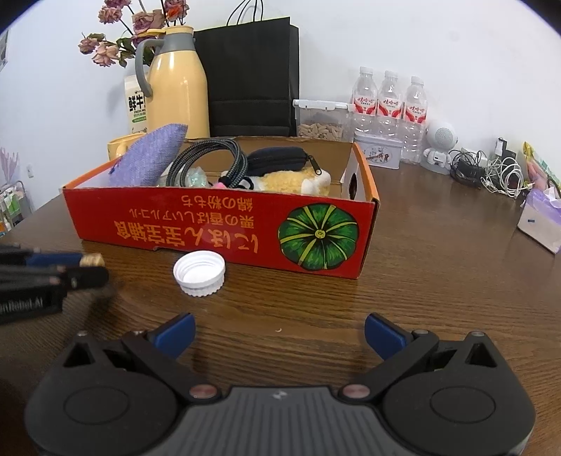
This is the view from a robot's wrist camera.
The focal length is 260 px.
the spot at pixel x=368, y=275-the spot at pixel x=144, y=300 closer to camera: spot at pixel x=144, y=300
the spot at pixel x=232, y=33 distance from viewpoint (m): 0.434
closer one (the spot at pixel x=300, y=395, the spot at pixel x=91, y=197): spot at pixel x=300, y=395
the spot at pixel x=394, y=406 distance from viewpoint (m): 0.048
